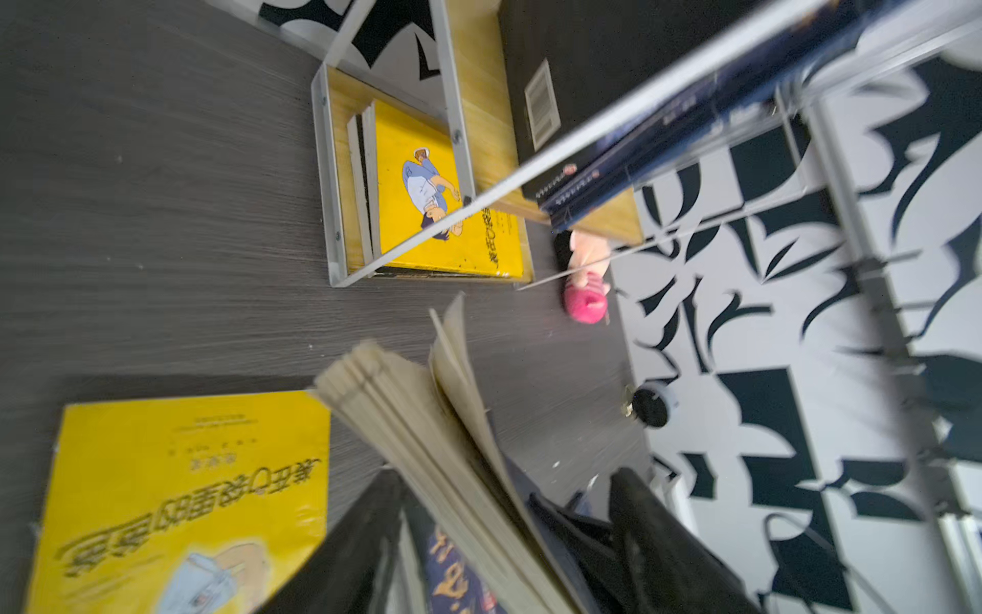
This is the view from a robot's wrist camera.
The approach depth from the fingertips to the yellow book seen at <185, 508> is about 7.8 centimeters.
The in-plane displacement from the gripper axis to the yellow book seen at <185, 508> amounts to 19.9 centimeters to the left and 12.2 centimeters down.
